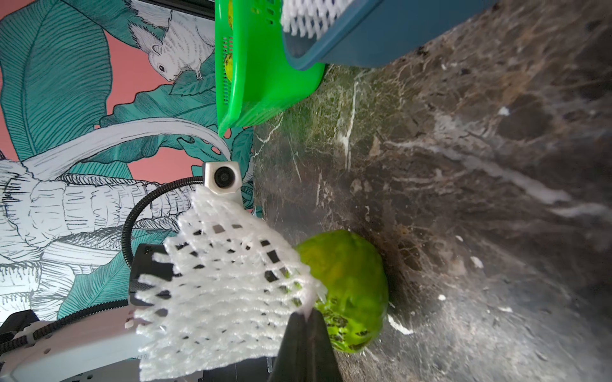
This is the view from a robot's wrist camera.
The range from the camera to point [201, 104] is 0.606 meters.
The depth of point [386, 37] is 0.105 meters.
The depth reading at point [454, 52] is 0.111 meters.
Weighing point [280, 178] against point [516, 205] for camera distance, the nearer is point [516, 205].
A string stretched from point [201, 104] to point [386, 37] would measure 0.621 meters.
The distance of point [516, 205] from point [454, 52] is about 0.077 meters.
